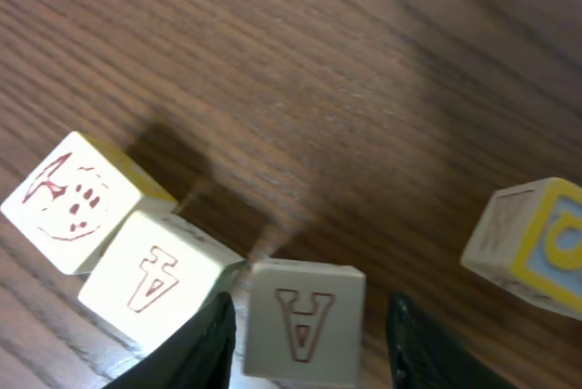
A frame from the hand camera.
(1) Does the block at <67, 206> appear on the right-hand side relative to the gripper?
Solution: No
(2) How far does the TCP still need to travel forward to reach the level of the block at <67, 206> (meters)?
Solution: 0.014
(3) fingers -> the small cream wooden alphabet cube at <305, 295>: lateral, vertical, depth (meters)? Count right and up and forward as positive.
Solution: (0.001, 0.008, 0.001)
